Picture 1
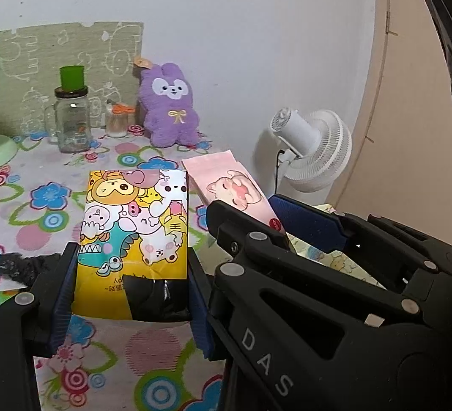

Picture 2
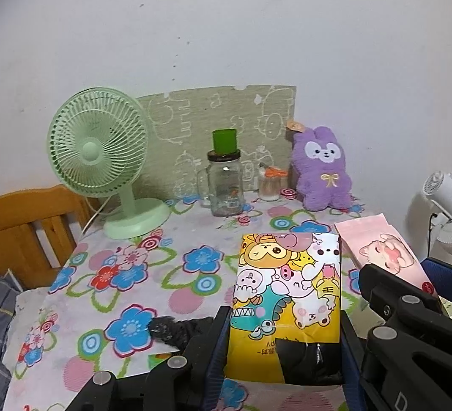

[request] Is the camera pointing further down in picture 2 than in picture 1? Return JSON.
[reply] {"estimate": "no"}
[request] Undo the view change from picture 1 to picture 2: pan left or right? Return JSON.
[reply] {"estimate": "right"}
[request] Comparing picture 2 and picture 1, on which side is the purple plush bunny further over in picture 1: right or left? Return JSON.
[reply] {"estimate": "left"}
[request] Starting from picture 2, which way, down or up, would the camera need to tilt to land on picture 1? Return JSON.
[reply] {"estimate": "down"}
